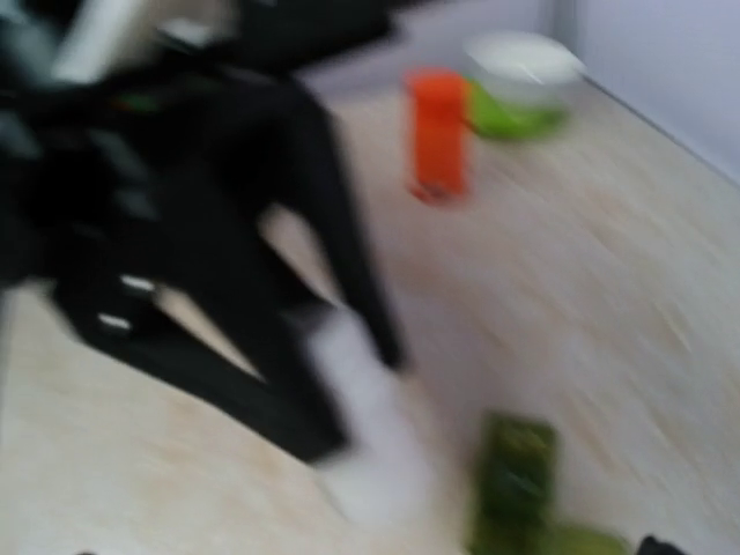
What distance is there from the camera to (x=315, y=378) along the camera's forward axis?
138 millimetres

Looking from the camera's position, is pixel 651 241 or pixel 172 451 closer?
pixel 172 451

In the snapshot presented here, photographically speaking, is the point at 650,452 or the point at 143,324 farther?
the point at 650,452

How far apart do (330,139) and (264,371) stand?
0.220ft

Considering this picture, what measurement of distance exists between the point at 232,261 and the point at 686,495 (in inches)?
12.49

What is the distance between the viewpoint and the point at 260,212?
16.9 centimetres

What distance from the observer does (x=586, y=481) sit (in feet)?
1.07

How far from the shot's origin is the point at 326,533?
31.1 centimetres

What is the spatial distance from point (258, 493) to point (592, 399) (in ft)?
0.72

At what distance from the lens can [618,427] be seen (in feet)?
1.16

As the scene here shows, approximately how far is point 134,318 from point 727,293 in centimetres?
46.1

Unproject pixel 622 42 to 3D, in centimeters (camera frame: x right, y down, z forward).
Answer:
(33.8, -30.8, 70.5)

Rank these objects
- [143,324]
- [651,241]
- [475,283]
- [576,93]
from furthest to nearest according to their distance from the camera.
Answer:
[576,93], [651,241], [475,283], [143,324]

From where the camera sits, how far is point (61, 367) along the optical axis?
0.41 metres

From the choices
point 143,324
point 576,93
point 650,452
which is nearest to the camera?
point 143,324

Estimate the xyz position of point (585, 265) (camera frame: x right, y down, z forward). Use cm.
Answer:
(18.2, -1.0, 46.8)

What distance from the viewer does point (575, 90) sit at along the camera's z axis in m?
0.72

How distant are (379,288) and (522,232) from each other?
36.4 centimetres

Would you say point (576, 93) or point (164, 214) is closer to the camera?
point (164, 214)

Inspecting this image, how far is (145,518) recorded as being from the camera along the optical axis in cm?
31.9

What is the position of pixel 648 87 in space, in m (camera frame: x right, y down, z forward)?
(0.359, -0.241, 0.685)

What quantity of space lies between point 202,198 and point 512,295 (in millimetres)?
358

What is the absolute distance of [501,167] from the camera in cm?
58.3
